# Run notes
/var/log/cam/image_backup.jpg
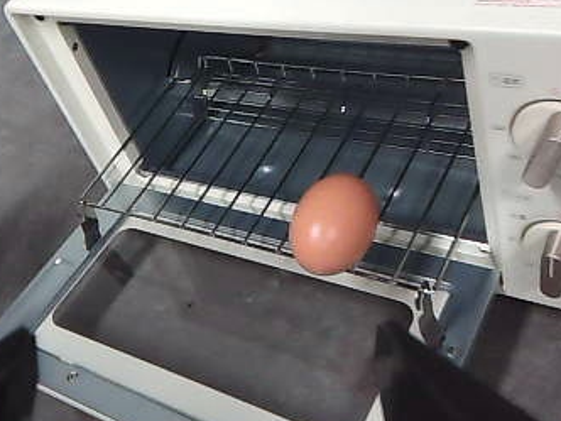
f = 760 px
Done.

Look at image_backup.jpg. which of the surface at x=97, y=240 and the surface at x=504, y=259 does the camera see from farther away the surface at x=97, y=240
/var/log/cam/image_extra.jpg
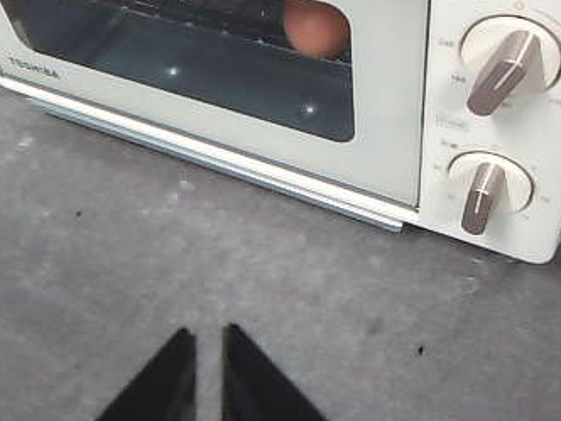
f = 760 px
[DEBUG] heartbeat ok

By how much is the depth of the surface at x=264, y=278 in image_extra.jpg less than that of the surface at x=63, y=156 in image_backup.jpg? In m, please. 0.255 m
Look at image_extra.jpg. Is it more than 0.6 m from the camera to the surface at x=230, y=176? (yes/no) no
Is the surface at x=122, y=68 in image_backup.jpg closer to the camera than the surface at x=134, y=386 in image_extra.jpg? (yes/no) no
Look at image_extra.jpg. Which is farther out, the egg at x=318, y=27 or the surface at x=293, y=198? the surface at x=293, y=198
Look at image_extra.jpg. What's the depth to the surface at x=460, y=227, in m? 0.383 m
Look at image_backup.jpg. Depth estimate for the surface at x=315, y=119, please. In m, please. 0.584 m
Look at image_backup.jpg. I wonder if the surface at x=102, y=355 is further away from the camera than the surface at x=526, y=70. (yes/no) yes
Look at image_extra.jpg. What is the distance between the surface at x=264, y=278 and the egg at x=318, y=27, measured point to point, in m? 0.148 m
